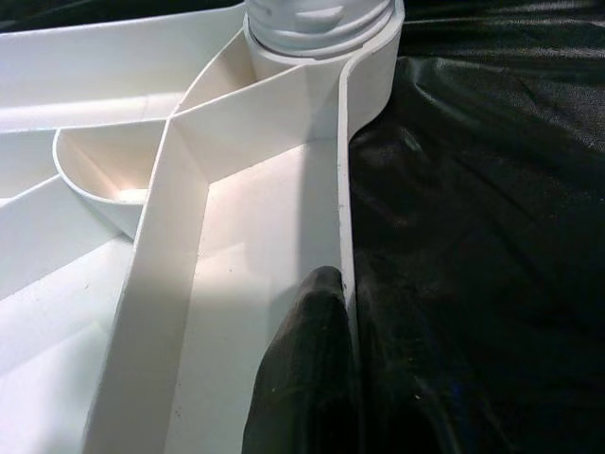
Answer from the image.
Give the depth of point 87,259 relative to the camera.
168 mm
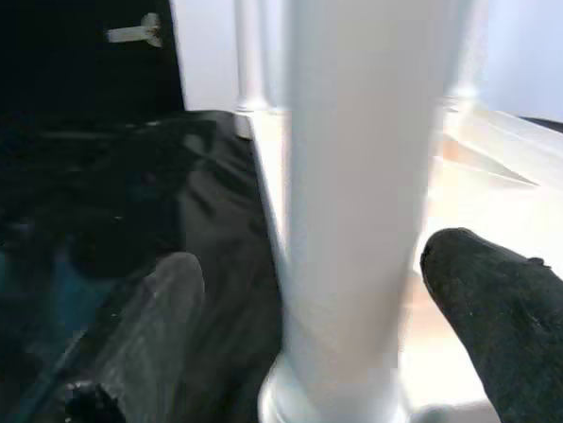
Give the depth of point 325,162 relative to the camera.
87 mm
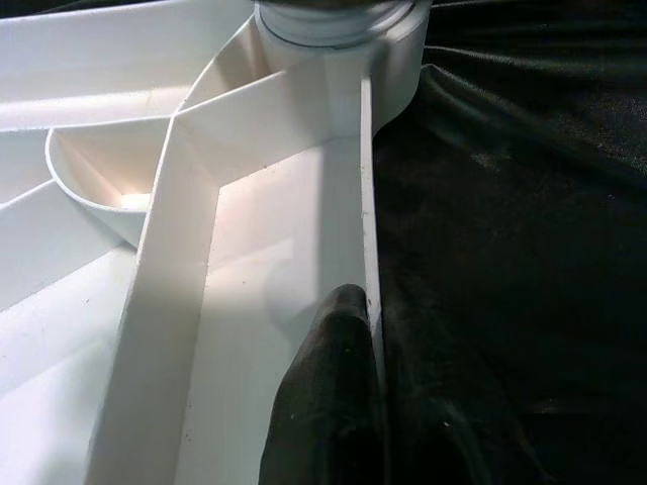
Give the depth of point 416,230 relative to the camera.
142 mm
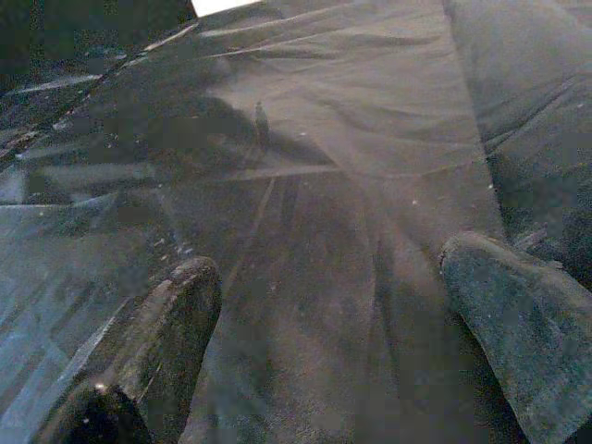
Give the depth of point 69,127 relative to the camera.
290 mm
